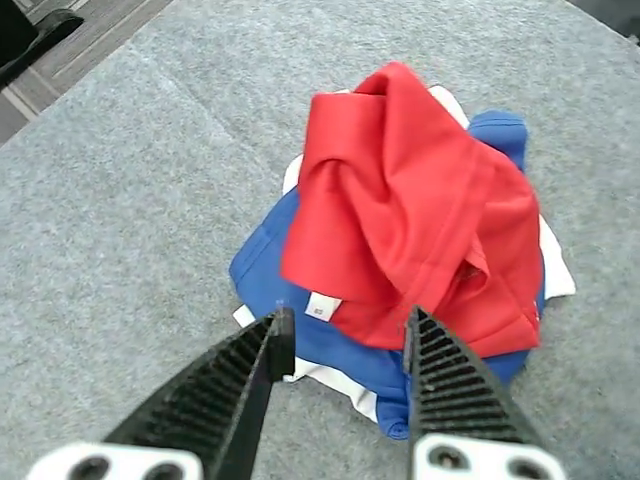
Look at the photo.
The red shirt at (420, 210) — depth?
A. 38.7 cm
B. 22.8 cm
B. 22.8 cm
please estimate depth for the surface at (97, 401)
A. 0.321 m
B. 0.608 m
A. 0.321 m
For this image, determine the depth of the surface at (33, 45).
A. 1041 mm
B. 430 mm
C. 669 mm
A. 1041 mm
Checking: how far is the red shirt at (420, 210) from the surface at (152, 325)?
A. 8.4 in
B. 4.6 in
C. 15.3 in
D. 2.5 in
A. 8.4 in
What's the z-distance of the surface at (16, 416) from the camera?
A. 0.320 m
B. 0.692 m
A. 0.320 m
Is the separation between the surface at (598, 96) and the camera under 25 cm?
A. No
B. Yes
A. No
